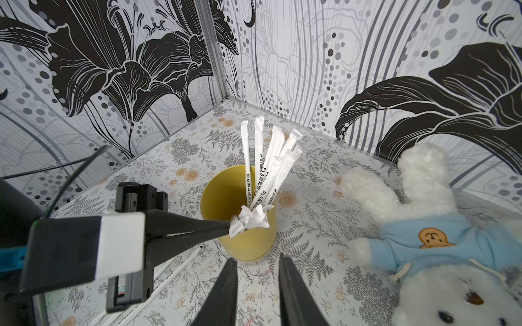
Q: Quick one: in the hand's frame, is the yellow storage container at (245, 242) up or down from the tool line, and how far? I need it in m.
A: 0.13 m down
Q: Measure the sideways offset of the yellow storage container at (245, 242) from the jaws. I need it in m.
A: 0.02 m left
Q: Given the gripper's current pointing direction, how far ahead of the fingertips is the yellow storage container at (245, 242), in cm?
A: about 13 cm
